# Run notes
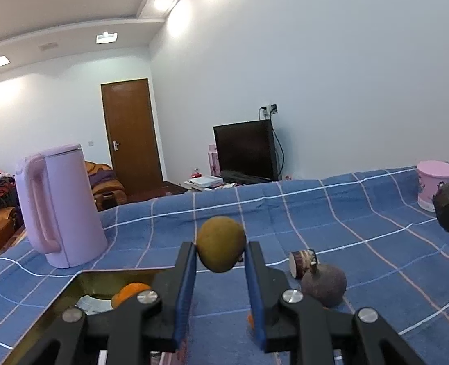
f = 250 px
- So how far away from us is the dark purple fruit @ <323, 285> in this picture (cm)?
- 21.9 cm
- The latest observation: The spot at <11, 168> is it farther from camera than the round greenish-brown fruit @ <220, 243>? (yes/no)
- Yes
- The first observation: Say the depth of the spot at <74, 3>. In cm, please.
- 213.0 cm
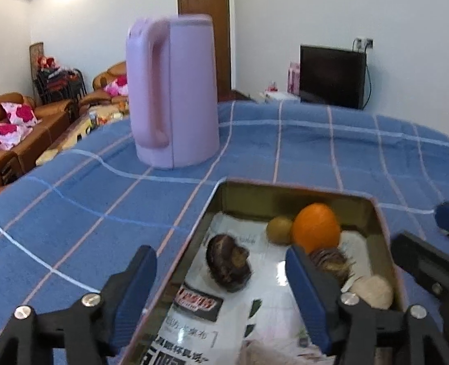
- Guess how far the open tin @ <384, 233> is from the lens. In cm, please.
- 16.3 cm
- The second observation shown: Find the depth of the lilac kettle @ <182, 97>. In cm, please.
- 31.3 cm
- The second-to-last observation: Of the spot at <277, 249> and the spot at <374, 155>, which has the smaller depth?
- The spot at <277, 249>
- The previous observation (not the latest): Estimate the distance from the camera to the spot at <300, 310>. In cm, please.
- 7.0 cm
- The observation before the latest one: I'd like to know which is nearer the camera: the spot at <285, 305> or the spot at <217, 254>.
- The spot at <285, 305>
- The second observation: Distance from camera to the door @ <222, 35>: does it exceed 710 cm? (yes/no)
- No
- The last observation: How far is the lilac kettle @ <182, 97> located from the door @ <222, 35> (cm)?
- 418.7 cm
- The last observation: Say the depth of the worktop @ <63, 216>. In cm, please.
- 23.8 cm
